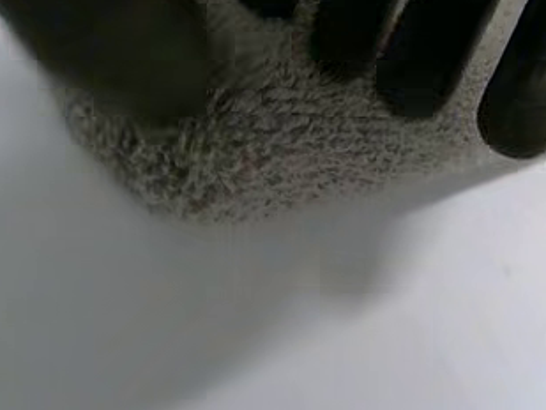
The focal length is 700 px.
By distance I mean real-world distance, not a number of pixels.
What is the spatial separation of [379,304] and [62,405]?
9.5cm

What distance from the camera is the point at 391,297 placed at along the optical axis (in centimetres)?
21.7

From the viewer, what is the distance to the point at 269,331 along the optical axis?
0.638 ft

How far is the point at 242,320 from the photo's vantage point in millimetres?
192

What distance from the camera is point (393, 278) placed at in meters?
0.22

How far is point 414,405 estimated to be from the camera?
205 millimetres

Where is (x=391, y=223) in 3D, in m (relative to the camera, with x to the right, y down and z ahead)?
(0.039, 0.006, 0.231)

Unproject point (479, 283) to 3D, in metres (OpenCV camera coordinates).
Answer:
(0.071, 0.027, 0.238)

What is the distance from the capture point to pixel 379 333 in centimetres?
20.9

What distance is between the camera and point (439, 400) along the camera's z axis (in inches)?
8.24

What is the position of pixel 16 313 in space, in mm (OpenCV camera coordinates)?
(-60, 25, 170)

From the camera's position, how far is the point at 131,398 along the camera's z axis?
0.17 m

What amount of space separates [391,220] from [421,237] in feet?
0.04

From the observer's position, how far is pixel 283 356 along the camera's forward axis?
0.19m
